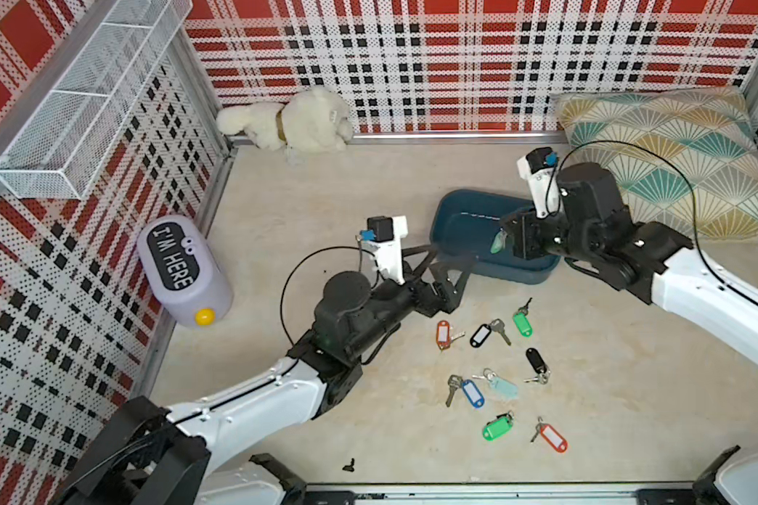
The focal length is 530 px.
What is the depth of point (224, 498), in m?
0.543
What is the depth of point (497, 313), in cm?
96.5
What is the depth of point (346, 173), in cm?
118.5
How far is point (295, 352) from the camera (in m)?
0.638
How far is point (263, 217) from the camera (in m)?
1.103
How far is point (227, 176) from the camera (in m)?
1.182
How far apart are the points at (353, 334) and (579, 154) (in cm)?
60.0
